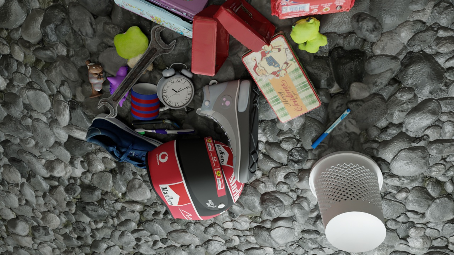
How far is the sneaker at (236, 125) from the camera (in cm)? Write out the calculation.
Opposite edges: (241, 79), (241, 182)
Actual size across the line of sight ≈ 25.7 cm
Size in pixels = 182 - 79 = 103 px
Focal length ≈ 330 px
Distance from the camera = focal length * actual size / size in pixels = 330 * 25.7 / 103 = 82.3 cm
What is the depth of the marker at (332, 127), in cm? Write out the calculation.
Opposite edges: (350, 109), (312, 147)
Actual size across the line of sight ≈ 14.1 cm
Size in pixels = sqrt((350 - 312)^2 + (147 - 109)^2) = 54 px
Distance from the camera = focal length * actual size / size in pixels = 330 * 14.1 / 54 = 86.2 cm
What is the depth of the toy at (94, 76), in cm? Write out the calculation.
Opposite edges: (89, 60), (93, 97)
Actual size across the line of sight ≈ 10.3 cm
Size in pixels = sqrt((93 - 89)^2 + (97 - 60)^2) = 37 px
Distance from the camera = focal length * actual size / size in pixels = 330 * 10.3 / 37 = 91.9 cm
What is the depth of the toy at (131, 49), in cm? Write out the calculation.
Opposite edges: (117, 34), (139, 59)
Actual size across the line of sight ≈ 8.5 cm
Size in pixels = sqrt((139 - 117)^2 + (59 - 34)^2) = 33 px
Distance from the camera = focal length * actual size / size in pixels = 330 * 8.5 / 33 = 85.0 cm
